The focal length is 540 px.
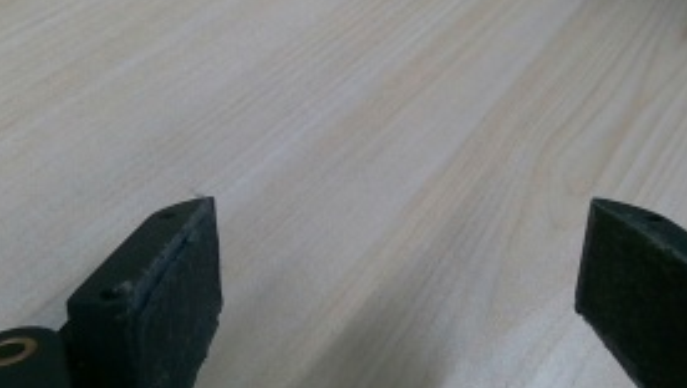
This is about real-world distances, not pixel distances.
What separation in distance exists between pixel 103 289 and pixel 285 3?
0.403 feet

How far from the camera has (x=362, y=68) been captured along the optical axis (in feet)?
0.53

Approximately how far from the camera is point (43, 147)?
0.416 feet

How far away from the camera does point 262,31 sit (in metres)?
0.16

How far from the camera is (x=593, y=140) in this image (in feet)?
0.57

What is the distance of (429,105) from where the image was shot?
16.2cm

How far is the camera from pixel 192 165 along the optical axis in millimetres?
134

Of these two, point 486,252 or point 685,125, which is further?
point 685,125

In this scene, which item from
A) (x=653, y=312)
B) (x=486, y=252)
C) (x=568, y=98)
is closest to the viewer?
(x=653, y=312)

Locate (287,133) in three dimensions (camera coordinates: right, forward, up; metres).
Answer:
(-0.015, 0.145, 0.016)

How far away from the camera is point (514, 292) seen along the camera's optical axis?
13.9 centimetres

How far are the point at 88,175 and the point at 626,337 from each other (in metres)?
0.12

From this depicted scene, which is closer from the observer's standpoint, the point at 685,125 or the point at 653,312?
the point at 653,312

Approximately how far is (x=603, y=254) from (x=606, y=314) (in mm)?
10

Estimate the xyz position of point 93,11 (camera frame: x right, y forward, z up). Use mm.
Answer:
(-68, 148, 50)

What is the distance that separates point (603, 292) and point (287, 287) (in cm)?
6.7

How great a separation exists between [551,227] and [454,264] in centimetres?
3.5

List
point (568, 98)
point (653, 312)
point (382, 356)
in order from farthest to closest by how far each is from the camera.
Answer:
point (568, 98), point (382, 356), point (653, 312)

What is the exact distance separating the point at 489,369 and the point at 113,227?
0.307 feet

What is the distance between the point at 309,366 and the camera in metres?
0.12

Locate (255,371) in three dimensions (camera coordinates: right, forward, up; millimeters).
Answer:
(-19, 115, -38)

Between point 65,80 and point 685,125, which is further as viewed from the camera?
point 685,125

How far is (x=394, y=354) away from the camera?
12.4cm
